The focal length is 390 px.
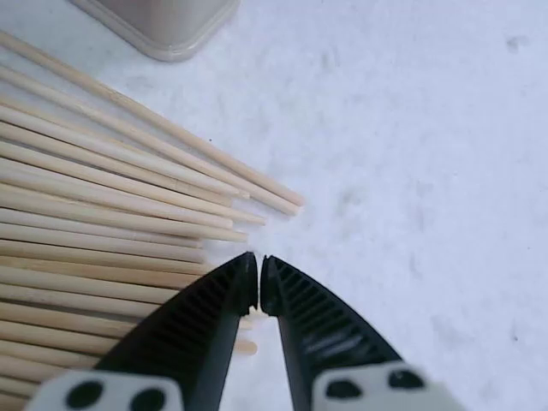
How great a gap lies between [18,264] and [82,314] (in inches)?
1.23

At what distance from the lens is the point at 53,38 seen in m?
0.18

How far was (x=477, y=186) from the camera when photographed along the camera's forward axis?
0.751ft

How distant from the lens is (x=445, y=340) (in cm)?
19.3

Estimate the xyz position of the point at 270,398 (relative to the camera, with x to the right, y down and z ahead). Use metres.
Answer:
(-0.005, 0.082, 0.164)

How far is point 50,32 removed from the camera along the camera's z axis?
185mm

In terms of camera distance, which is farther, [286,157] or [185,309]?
[286,157]

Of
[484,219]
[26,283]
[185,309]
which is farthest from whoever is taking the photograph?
[484,219]

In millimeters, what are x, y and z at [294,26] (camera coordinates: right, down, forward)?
(7, -106, 229)

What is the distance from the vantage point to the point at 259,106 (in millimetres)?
205

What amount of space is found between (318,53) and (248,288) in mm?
159

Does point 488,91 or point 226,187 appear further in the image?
point 488,91

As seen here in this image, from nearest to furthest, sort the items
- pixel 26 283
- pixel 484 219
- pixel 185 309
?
pixel 185 309
pixel 26 283
pixel 484 219

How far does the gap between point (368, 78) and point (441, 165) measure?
0.07 metres

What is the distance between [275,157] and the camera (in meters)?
0.20

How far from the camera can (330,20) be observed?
0.24 meters

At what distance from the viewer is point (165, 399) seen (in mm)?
72

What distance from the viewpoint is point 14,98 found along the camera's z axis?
17.0 centimetres

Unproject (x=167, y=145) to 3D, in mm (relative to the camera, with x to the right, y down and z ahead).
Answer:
(-54, -28, 179)

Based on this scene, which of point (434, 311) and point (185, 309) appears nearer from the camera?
point (185, 309)

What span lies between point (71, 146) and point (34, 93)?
31 millimetres

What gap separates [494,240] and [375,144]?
0.285 feet

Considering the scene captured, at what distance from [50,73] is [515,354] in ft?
0.88
